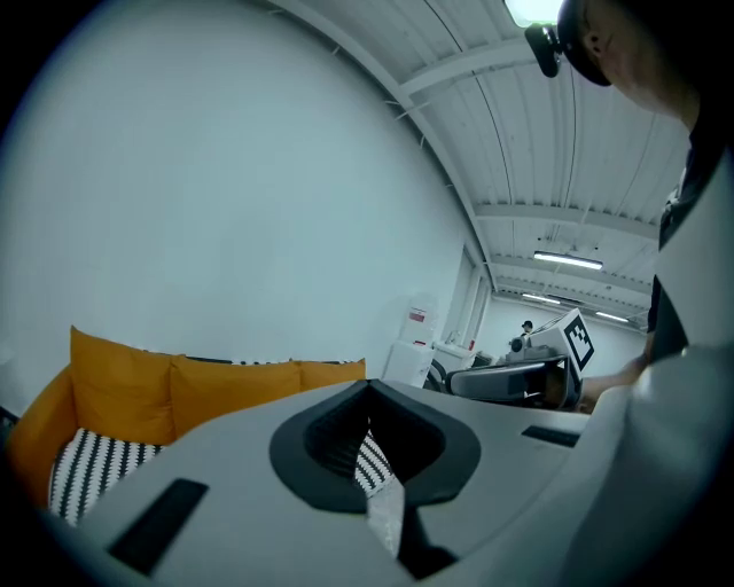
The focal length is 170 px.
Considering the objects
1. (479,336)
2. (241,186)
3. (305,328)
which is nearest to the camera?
(241,186)

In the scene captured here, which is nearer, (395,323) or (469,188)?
(395,323)

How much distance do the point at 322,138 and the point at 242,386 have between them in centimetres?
128.5

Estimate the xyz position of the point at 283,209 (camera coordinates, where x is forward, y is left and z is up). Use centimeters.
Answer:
(74.8, 39.8, 41.9)

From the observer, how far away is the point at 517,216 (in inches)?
69.24

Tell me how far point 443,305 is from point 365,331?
1464 millimetres

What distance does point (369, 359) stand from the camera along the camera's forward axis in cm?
139.3

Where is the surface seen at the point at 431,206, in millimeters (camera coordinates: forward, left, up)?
(1657, -699, 936)

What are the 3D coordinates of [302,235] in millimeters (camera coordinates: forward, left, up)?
(843, 329, 309)

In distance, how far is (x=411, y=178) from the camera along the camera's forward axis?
1.35 m

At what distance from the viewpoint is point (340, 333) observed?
3.716 feet

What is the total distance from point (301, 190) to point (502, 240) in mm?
3657

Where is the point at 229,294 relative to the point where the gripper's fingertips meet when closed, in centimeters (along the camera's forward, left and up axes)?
(54.8, 61.2, 5.8)

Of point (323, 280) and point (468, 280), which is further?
point (468, 280)

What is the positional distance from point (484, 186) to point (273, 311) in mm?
2666

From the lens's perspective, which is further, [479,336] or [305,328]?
[479,336]

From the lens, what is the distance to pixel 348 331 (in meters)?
1.18

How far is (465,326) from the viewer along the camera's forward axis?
365.8 cm

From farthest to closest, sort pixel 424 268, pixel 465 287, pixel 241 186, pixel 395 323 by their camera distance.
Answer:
pixel 465 287 > pixel 424 268 > pixel 395 323 > pixel 241 186

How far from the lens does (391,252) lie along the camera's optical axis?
1336mm

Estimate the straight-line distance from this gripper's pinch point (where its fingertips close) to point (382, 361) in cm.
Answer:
152.6

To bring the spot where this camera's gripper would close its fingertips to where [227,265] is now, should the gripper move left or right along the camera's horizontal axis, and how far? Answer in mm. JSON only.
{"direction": "left", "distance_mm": 606}

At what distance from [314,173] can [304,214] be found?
245mm

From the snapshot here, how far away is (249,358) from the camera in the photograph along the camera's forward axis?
754 mm

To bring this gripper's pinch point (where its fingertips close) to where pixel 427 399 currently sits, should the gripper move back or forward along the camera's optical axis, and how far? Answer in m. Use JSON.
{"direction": "back", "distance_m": 0.030}

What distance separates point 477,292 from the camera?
4448 millimetres

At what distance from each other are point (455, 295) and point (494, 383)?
3364 mm
